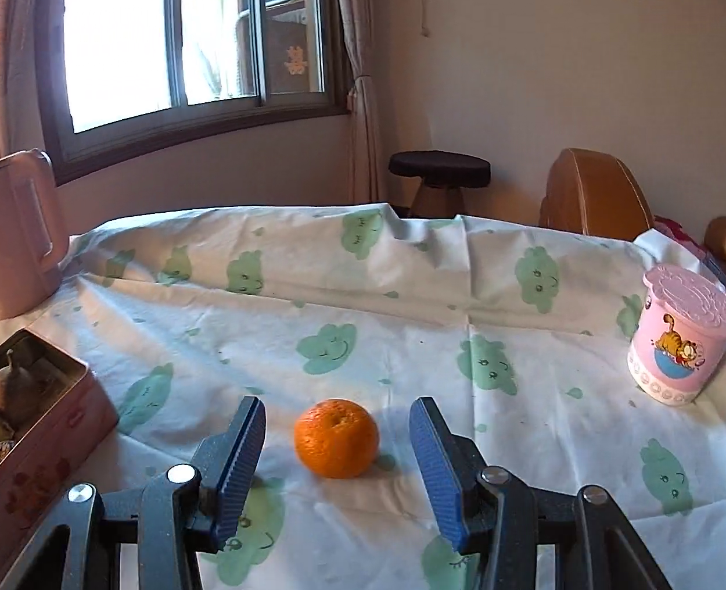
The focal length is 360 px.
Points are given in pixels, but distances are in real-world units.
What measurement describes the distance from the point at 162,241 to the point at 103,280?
94 mm

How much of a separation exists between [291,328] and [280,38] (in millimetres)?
2001

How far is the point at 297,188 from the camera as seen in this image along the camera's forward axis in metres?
1.885

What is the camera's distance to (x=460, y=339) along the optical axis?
0.922 feet

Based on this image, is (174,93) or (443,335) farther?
(174,93)

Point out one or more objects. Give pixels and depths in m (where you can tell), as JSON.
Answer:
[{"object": "pink tin", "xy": [35, 470]}, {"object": "pink kettle", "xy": [11, 236]}, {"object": "orange", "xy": [337, 439], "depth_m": 0.166}, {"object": "pink cartoon cup", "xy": [682, 338]}, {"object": "brown fruit", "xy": [11, 385]}]

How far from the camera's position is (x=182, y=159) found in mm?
1220

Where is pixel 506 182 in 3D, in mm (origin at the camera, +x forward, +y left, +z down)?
(2149, -958, -744)

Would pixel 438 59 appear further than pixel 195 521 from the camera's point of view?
Yes

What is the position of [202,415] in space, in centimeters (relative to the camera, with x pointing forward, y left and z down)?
(20.8, 10.4, 7.9)

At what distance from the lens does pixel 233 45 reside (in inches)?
53.29

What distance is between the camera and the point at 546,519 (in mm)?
62

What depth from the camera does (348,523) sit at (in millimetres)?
153

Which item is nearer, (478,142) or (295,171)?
(295,171)

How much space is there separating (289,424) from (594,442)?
203mm

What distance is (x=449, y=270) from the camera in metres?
0.312

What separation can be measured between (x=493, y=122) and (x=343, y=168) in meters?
1.031

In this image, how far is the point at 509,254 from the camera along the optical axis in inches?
12.37
